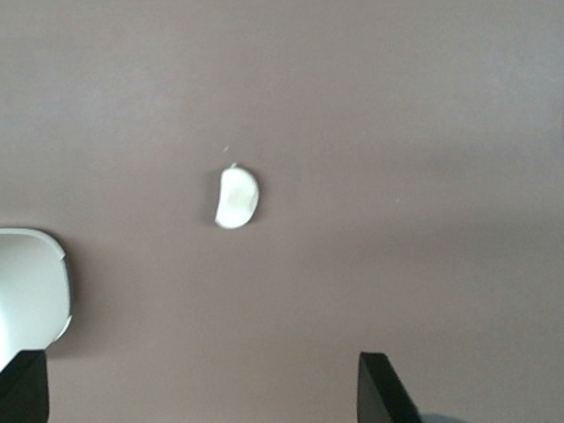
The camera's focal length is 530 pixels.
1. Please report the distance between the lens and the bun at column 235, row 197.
56.3 cm.
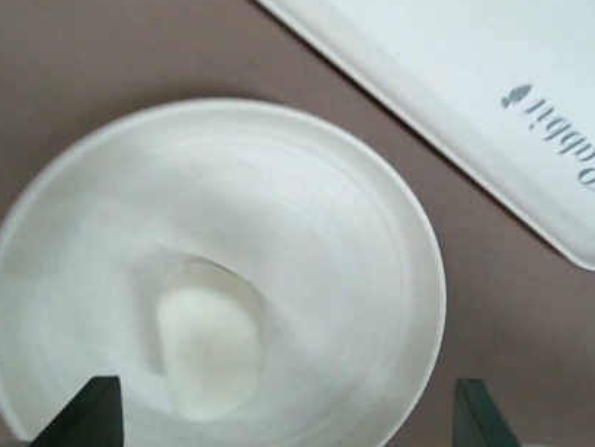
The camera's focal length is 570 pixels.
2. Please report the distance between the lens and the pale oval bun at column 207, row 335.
26.1 cm.
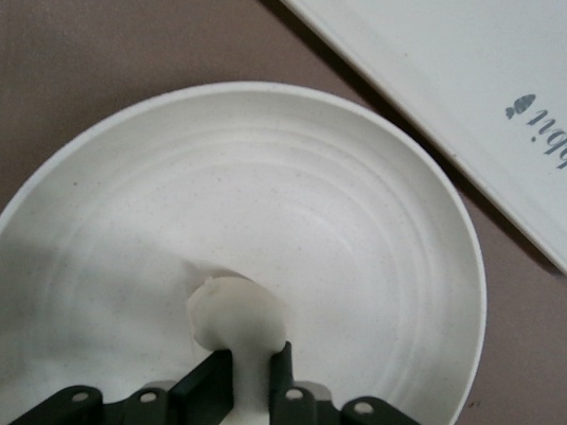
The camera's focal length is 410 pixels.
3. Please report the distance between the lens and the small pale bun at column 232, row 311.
14.7 cm.
